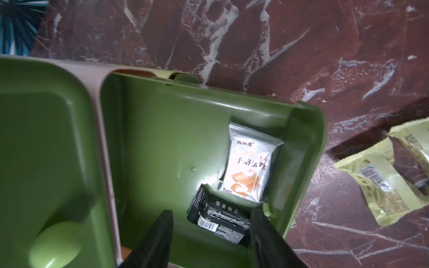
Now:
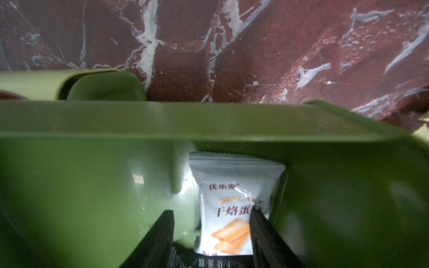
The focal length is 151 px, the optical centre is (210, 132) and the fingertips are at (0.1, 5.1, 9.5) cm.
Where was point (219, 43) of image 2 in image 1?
[253, 67]
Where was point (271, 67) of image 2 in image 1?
[285, 86]
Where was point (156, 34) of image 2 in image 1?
[216, 56]
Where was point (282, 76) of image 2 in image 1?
[292, 92]
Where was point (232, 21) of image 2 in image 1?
[263, 55]
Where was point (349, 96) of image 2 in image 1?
[337, 112]
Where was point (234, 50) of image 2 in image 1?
[263, 72]
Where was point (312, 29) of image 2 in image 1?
[313, 66]
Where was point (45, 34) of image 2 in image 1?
[149, 48]
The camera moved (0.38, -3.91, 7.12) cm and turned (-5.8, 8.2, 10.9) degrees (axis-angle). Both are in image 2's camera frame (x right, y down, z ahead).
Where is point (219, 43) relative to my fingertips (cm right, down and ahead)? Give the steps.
Same point in image 1: (253, 67)
Lens distortion: small
Without the rotation = (253, 67) rotated by (5.8, -8.2, -10.9) degrees = (217, 45)
Parallax in x = 217 − 219 = -2 px, too small to triangulate
Estimated depth ≈ 12.4 cm
Right of the camera ≈ 0.7 cm
Down from the camera ≈ -6.8 cm
Offset = (right, down, depth) − fingertips = (0.7, -6.8, 12.4) − (0.1, 5.1, 9.5) = (0.6, -11.9, 2.9) cm
Would closing now pinch that exact spot? no
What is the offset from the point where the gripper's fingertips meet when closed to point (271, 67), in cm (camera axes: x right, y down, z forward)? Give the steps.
Same point in image 1: (285, 86)
Lens distortion: small
Without the rotation = (285, 86) rotated by (5.8, -8.2, -10.9) degrees = (251, 60)
Parallax in x = 251 − 271 = -20 px
Pixels from centre = 251 − 210 = 41 px
Depth = (focal length × move right − pixels from centre × move ahead) / parallax = (151 × 0.38 − 41 × 7.12) / (-20) = (57.38 − 291.92) / (-20) = -234.54 / (-20) = 11.7 cm
Right of the camera ≈ 4.7 cm
Down from the camera ≈ -4.7 cm
Offset = (right, down, depth) − fingertips = (4.7, -4.7, 11.7) − (0.1, 5.1, 9.5) = (4.6, -9.8, 2.2) cm
Would closing now pinch that exact spot? no
